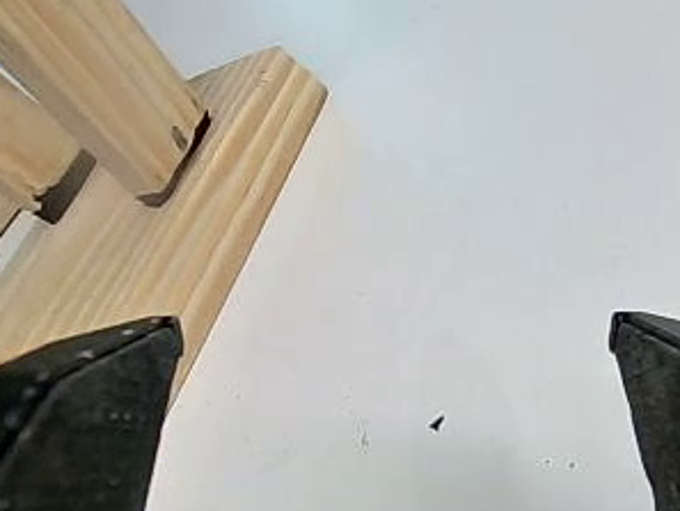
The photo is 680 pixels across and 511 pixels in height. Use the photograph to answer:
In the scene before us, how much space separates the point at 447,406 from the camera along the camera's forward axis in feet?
0.51

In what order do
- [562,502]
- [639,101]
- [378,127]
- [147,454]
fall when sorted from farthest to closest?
1. [378,127]
2. [639,101]
3. [562,502]
4. [147,454]

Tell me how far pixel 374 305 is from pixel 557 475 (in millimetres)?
76

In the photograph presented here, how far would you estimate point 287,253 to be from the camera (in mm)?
235

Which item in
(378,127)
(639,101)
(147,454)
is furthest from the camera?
(378,127)

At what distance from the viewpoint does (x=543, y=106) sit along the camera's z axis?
0.634ft

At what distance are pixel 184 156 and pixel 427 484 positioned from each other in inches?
7.07

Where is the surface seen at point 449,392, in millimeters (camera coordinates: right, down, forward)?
(25, 32, 157)

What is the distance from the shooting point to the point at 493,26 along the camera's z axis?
231 mm

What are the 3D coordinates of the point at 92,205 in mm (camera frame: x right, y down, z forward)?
(-113, -23, 331)

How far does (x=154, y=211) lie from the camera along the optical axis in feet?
0.91

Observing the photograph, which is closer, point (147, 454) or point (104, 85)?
point (147, 454)

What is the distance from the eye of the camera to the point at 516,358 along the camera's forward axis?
0.15 m

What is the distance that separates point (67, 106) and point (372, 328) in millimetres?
144

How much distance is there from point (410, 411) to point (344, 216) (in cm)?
8.3

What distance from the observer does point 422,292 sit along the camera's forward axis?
182 mm

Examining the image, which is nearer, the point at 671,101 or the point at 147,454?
the point at 147,454

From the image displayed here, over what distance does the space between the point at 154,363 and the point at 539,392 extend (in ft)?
0.27

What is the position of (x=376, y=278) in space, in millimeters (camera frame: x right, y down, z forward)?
(11, 7, 198)

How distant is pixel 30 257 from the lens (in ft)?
1.16

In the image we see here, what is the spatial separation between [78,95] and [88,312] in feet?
0.26

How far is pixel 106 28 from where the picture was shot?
10.27 inches

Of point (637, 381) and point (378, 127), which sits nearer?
point (637, 381)
